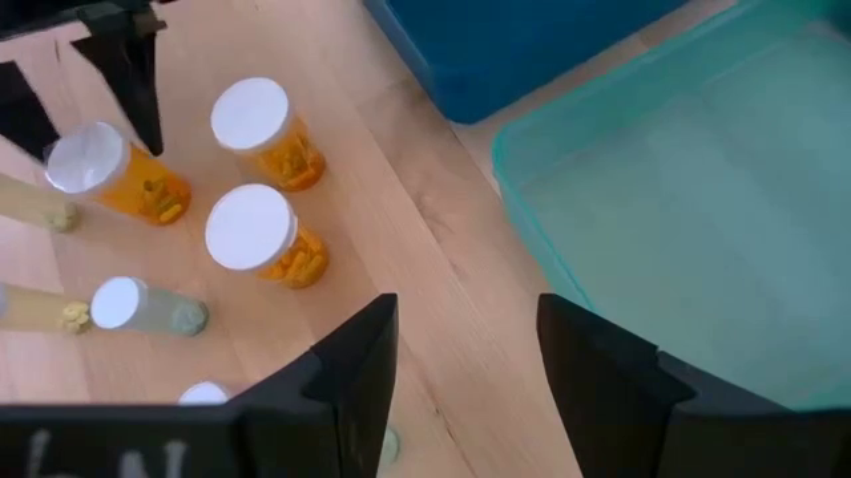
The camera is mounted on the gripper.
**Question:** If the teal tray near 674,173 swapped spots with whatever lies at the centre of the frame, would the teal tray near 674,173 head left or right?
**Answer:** left

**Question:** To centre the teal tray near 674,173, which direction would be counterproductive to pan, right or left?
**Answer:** left

